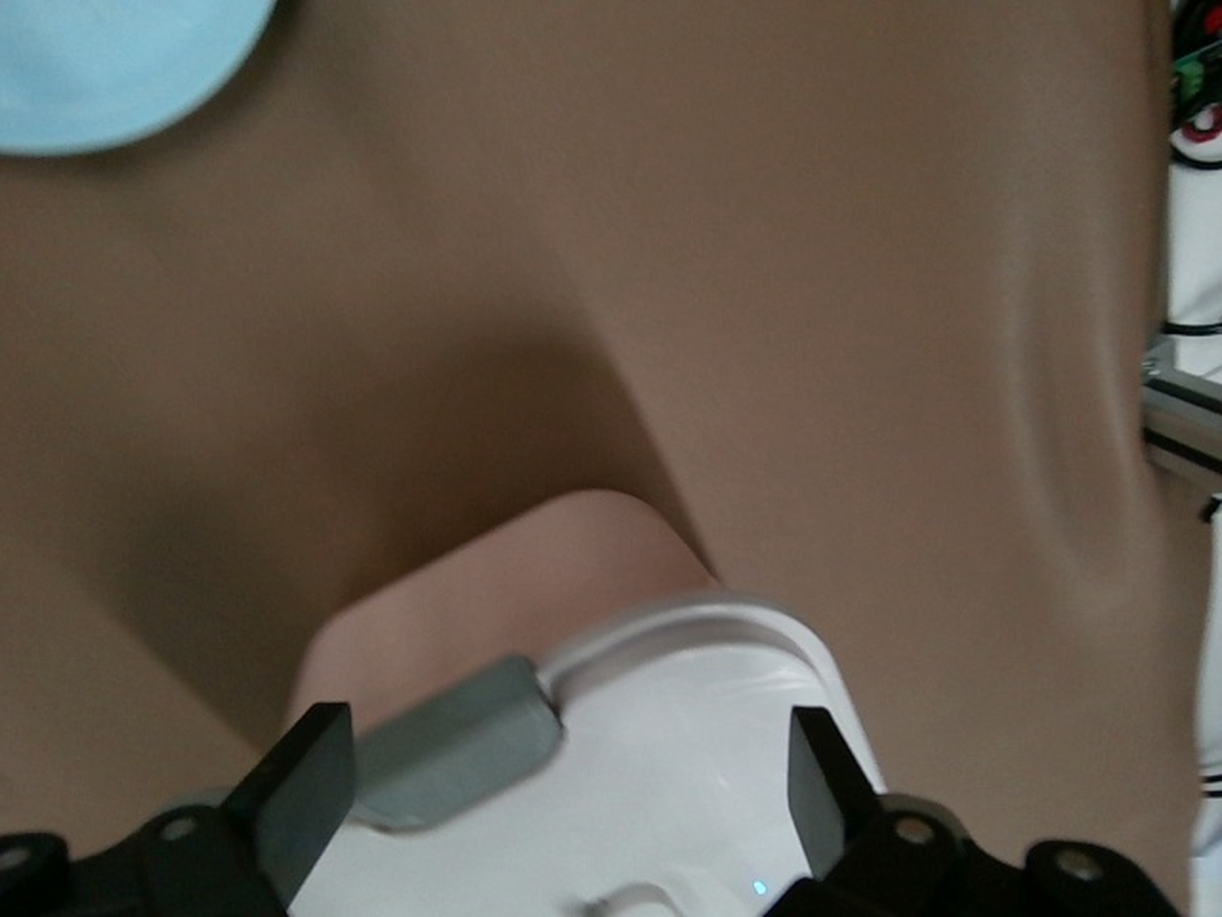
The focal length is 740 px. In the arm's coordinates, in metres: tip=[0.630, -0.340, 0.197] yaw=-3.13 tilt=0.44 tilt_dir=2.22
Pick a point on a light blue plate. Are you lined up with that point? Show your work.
Light blue plate: at (100, 75)
Spot straight below the gripper: (473, 423)
Gap right in the picture ~ -0.110 m
Gap up in the picture ~ 0.143 m
Picture right, in the arm's axes = (cos(yaw), sin(yaw)) = (cos(-3.13), sin(-3.13)) = (-1.000, -0.012)
Picture up, in the arm's axes = (-sin(yaw), cos(yaw)) = (0.012, -1.000)
Move = gap right * picture right + gap up * picture up = -0.110 * (-1.000, -0.012) + 0.143 * (0.012, -1.000) = (0.112, -0.142) m
Goal = tip + move = (0.630, -0.340) + (0.112, -0.142) = (0.742, -0.482) m
Length of the move = sqrt(0.112**2 + (-0.142)**2) = 0.181 m
Lined up (within 0.02 m)? 0.181 >= 0.02, so no
